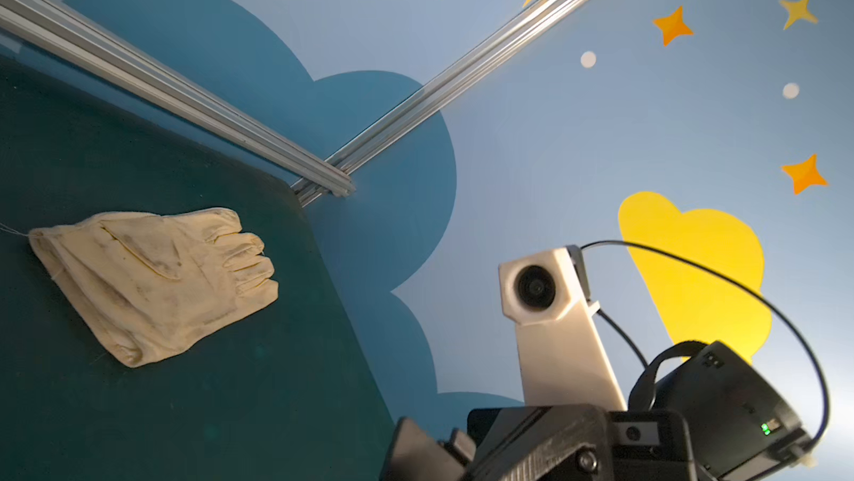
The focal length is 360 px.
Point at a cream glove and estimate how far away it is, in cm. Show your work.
Position in the image: (159, 280)
Edge pixels: (70, 302), (261, 251)
Size in pixels = √((261 − 70)² + (302 − 251)²) = 198 px
True size ≈ 20.5 cm
Distance = focal length × true size ÷ size in pixels = 360 × 20.5 ÷ 198 = 37.3 cm
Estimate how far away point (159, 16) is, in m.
0.347
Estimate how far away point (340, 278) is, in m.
0.684
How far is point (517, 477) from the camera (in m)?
0.108
